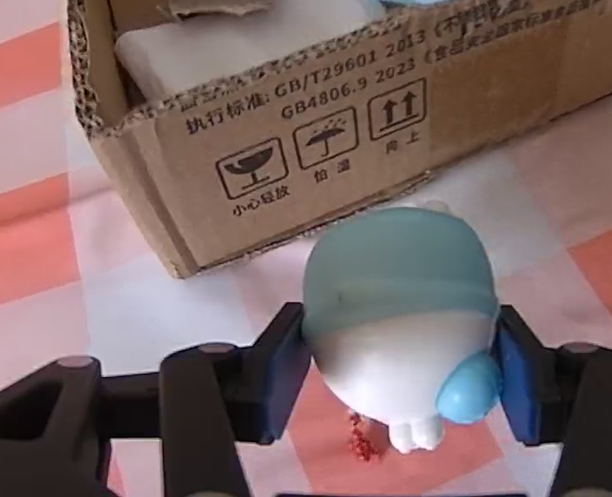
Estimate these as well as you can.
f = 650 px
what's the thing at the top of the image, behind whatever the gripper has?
It's an open cardboard box with Chinese text and handling symbols printed on its side.
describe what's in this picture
A black gripper is holding a rounded white toy-like object with a teal top and a bright blue bump over a red-and-white checked cloth, with an open cardboard box behind it.
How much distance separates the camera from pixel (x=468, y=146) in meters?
0.227m
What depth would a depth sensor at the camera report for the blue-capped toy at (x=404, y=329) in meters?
0.125m
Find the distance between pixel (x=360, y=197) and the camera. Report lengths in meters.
0.225m
